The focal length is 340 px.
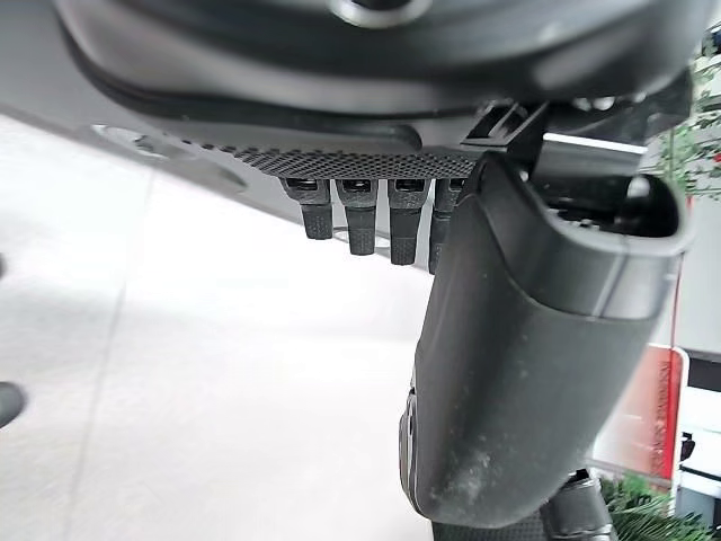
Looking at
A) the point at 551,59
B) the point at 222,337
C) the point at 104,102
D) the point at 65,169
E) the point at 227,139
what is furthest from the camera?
the point at 222,337

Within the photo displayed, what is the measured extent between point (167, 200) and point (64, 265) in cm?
16.5

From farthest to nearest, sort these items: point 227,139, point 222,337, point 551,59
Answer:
point 222,337 → point 227,139 → point 551,59

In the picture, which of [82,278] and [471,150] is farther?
[82,278]

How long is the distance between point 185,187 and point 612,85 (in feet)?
2.12

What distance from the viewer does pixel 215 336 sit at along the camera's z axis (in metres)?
0.63

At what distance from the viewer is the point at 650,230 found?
55 millimetres

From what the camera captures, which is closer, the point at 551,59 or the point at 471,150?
the point at 551,59

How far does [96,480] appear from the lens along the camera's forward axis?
0.51m

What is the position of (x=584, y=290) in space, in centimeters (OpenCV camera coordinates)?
(2.7, 0.1, 4.6)

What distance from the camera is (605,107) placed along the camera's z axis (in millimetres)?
53

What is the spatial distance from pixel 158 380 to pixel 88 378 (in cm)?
9.2

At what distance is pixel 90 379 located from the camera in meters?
0.50

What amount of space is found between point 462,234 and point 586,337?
0.03 metres

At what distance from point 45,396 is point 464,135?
0.65 m

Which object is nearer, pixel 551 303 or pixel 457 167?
pixel 551 303

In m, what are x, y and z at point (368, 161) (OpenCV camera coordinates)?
(-0.003, -0.028, 0.080)

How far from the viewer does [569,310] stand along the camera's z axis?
4.7cm

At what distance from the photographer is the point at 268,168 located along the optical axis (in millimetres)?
90

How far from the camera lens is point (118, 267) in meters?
0.51

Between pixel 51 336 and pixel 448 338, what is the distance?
61.7 cm

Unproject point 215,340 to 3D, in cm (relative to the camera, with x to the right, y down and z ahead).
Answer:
(-30.7, 11.2, 62.9)

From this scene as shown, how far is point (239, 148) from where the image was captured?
0.227 ft
